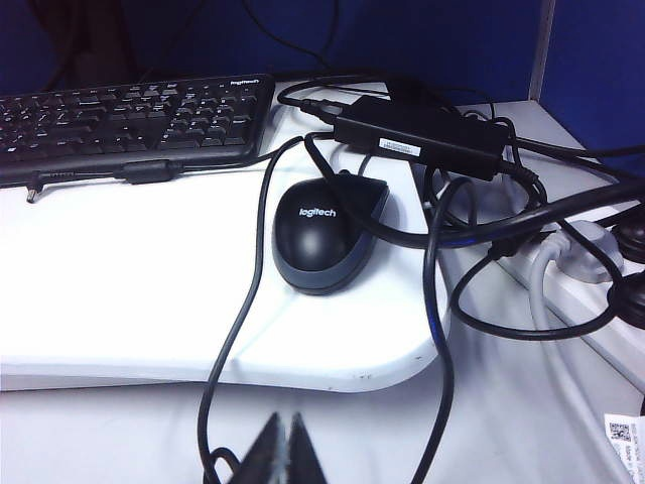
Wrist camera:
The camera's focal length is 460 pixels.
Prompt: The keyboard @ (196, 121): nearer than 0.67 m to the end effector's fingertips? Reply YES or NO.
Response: YES

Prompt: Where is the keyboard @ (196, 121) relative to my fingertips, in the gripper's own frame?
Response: 0.113 m to the left, 0.039 m down and 0.331 m forward

